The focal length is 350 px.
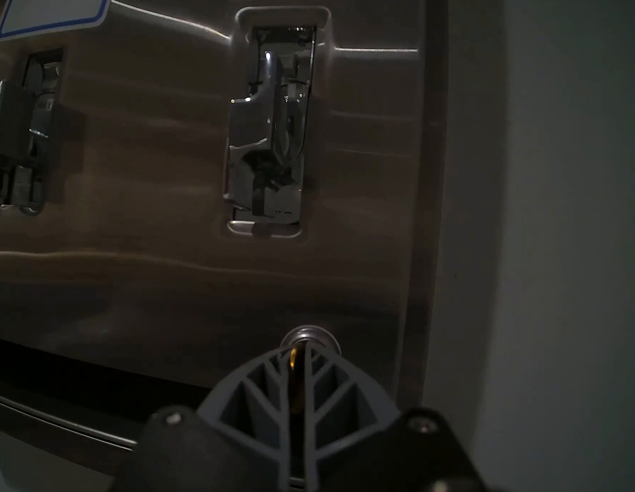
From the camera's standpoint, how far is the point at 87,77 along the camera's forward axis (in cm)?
14.3

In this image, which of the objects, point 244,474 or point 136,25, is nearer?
point 244,474

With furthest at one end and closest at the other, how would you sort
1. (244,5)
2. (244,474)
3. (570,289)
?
1. (570,289)
2. (244,5)
3. (244,474)

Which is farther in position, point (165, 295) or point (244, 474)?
point (165, 295)

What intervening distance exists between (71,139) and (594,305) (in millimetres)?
272

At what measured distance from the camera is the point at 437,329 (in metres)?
0.176

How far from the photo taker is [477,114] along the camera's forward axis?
0.587 feet

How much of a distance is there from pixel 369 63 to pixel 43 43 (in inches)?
6.28

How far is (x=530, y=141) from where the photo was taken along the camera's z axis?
176 mm

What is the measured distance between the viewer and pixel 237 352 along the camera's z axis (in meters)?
0.133

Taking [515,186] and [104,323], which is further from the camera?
[515,186]

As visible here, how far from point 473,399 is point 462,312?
4.7cm

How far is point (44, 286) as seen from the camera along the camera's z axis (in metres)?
0.143

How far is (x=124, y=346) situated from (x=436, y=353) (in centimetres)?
14.8

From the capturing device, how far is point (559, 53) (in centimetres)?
17.6

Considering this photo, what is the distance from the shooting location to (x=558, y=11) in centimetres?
17.6

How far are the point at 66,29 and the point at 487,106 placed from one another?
216 millimetres

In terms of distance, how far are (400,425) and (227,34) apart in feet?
0.496

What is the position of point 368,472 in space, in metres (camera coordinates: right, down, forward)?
(0.010, 0.042, 0.060)

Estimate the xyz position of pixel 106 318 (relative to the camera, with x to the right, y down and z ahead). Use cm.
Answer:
(-9.1, 3.1, 14.0)

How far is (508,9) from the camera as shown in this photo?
7.06 inches

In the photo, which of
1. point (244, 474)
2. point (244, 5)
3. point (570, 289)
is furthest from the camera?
point (570, 289)

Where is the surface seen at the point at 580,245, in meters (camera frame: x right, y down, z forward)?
(0.138, -0.001, 0.172)
